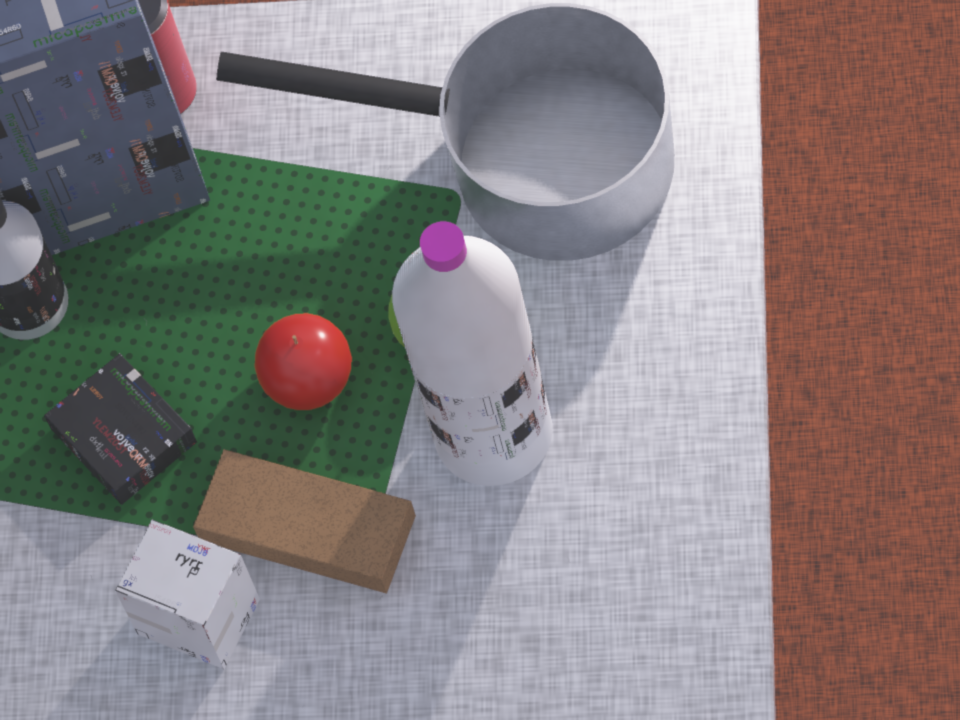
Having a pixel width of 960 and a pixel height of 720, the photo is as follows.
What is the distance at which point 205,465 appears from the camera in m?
3.08

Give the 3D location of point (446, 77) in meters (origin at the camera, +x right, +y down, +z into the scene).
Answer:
(-0.025, -0.209, 3.089)

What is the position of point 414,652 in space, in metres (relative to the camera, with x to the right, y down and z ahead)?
(-0.047, 0.210, 3.001)

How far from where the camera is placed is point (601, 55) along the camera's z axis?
3155mm

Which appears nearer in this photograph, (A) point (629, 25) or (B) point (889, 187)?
(A) point (629, 25)

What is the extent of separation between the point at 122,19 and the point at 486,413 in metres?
0.38

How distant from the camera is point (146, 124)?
3048mm

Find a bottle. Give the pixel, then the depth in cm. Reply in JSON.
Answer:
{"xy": [473, 356], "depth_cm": 285.1}

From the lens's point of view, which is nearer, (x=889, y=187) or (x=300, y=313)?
(x=300, y=313)

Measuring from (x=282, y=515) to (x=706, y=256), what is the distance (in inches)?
14.75

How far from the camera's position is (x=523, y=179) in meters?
3.15

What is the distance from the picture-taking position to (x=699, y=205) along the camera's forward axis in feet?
10.26

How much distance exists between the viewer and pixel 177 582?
2950 mm

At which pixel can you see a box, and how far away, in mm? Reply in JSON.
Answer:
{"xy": [120, 428], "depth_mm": 3071}

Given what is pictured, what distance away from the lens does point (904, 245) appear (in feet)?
13.38

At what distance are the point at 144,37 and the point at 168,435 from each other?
0.31 metres

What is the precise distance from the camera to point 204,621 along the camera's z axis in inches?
115.56

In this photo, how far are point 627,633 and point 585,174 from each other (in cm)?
37.1

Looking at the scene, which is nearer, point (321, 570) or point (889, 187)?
point (321, 570)
